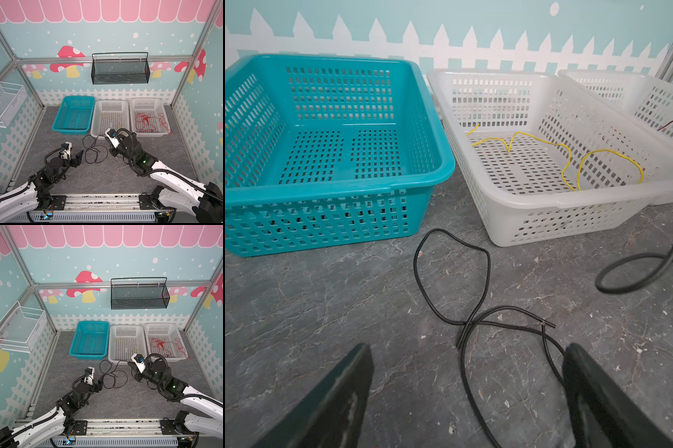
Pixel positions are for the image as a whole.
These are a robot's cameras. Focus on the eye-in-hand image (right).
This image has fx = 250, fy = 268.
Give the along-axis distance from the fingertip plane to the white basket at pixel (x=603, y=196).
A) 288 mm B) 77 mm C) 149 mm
C
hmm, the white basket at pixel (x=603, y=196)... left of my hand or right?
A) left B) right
B
